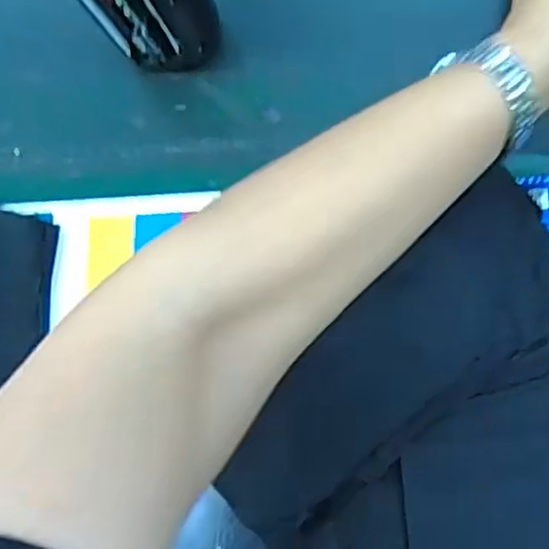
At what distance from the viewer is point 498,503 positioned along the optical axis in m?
0.298

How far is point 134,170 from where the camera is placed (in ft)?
1.369

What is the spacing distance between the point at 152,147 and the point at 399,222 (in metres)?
0.194

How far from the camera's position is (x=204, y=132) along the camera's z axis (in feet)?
1.367

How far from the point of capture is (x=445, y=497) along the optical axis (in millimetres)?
302

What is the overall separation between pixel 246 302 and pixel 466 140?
0.125m

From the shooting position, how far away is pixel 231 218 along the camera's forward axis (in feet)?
0.826

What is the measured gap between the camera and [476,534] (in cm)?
29.6

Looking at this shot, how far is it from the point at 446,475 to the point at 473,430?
2.6cm

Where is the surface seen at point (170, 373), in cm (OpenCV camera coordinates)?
(-3.2, 3.2, 22.0)

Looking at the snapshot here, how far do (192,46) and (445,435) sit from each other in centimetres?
26.4

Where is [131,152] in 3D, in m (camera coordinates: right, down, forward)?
(-0.082, -0.073, 0.424)

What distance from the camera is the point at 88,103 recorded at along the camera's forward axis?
0.443m

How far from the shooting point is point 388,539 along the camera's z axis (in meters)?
0.300

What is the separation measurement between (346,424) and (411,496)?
4.7 centimetres

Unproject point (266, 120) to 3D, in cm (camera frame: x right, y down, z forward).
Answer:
(-0.1, -9.3, 41.3)

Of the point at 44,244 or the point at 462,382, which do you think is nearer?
the point at 462,382

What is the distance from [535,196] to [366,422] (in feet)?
0.534

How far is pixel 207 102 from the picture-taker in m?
0.422
